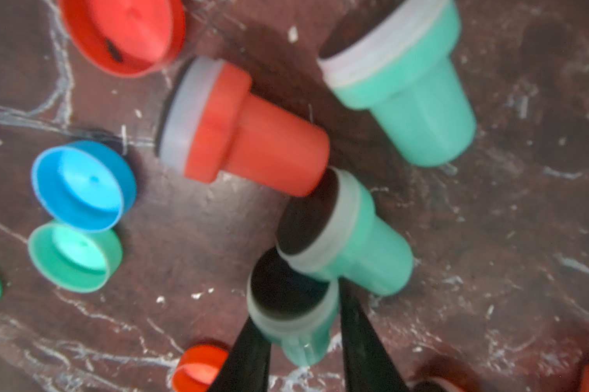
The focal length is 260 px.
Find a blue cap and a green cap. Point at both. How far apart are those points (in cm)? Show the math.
Blue cap: pixel (82, 176), depth: about 8.2 cm
Green cap: pixel (76, 259), depth: about 9.6 cm
Offset in the image plane: about 3.2 cm
Depth offset = 9.6 - 8.2 = 1.4 cm
Total distance = sqrt(offset in the image plane^2 + depth offset^2) = sqrt(3.2^2 + 1.4^2) = 3.5 cm
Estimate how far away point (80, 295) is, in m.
0.10
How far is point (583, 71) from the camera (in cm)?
6.6
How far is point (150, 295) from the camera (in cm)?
10.2
